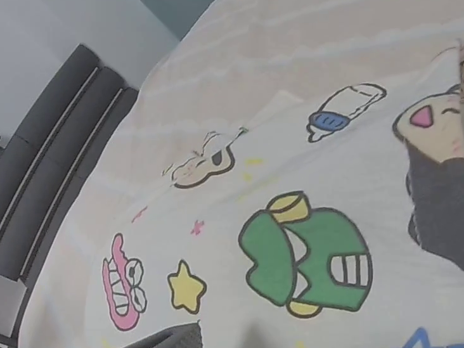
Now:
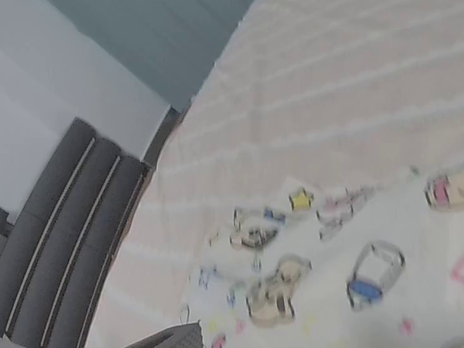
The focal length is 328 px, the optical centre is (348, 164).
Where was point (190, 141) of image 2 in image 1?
[181, 61]
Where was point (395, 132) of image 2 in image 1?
[446, 45]
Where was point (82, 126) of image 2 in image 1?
[86, 53]
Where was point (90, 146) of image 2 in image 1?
[92, 75]
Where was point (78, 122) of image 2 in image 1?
[82, 49]
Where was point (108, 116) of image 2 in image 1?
[112, 45]
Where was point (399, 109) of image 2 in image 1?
[453, 19]
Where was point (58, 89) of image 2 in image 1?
[65, 12]
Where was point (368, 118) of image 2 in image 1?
[407, 28]
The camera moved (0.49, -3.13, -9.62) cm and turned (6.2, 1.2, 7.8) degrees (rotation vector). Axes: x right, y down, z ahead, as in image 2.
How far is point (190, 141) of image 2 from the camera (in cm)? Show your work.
Match in image 1: (181, 61)
Lens distortion: too large to triangulate
Depth by eye ≈ 57.0 cm
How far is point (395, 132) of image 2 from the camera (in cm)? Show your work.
Match in image 1: (446, 45)
Lens distortion: too large to triangulate
Depth by eye ≈ 29.8 cm
